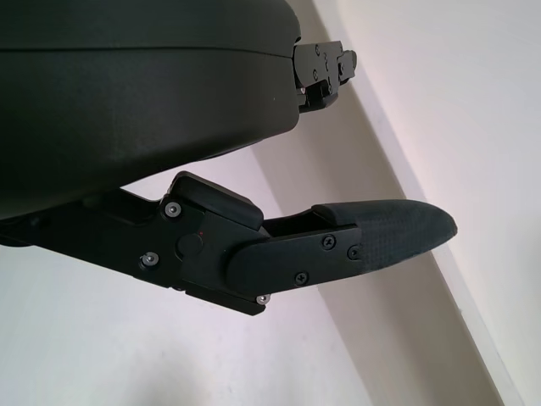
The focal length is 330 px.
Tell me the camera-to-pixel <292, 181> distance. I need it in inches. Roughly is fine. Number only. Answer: 18
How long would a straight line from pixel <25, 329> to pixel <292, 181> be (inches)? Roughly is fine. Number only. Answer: 14
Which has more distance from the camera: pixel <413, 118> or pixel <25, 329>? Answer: pixel <413, 118>
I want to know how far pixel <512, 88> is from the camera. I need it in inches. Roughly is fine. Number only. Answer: 16
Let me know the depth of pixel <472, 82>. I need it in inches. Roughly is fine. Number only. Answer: 17
